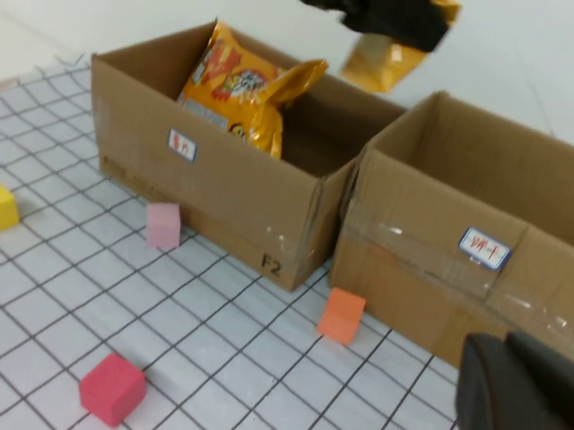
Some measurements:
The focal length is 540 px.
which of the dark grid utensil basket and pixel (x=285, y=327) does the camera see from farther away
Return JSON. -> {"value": null}
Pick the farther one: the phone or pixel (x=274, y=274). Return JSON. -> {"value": null}
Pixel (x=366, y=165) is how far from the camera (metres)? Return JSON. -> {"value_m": 0.478}
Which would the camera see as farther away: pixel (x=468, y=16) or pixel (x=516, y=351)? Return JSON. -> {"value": "pixel (x=468, y=16)"}
